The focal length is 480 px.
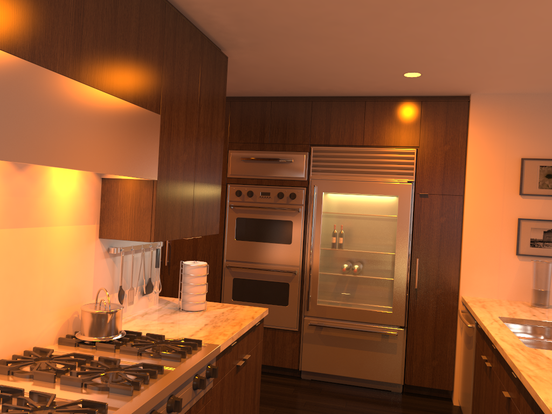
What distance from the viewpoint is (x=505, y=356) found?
238 centimetres

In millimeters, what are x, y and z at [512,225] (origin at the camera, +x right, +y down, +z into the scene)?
(1919, 147, 3881)

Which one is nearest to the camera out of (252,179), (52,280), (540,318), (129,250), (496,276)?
(52,280)

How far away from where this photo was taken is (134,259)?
2.75 m

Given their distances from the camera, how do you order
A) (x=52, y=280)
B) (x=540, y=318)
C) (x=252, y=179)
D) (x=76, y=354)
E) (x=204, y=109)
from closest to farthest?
(x=76, y=354) → (x=52, y=280) → (x=204, y=109) → (x=540, y=318) → (x=252, y=179)

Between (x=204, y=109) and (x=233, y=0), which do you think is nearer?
(x=233, y=0)

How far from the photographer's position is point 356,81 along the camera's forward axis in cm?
376

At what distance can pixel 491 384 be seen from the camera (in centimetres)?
277

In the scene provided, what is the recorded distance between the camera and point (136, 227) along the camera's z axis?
7.72ft

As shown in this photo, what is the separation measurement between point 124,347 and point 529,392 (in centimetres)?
169

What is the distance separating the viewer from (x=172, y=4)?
8.07 feet

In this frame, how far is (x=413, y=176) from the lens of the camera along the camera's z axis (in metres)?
4.11

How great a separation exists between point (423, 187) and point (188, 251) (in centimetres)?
224

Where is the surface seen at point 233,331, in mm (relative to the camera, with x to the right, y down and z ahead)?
(-225, 652, 2507)

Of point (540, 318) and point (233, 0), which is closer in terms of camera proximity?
point (233, 0)

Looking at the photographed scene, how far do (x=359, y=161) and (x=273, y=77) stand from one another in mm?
1079

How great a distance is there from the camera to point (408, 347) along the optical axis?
4.12 metres

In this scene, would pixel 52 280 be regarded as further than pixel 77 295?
No

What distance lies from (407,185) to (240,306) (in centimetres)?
187

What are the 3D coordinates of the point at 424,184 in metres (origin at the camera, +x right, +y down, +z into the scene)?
(1.27, -0.19, 4.08)

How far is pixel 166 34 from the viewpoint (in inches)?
92.4

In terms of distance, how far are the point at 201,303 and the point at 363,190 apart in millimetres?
1913

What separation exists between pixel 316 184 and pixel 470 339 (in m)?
1.77
